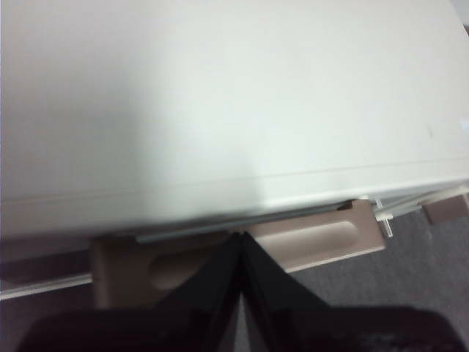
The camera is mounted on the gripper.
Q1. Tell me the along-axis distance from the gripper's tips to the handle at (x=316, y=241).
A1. Something like 2.7 cm.

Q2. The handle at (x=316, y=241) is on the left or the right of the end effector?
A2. The handle at (x=316, y=241)? right.

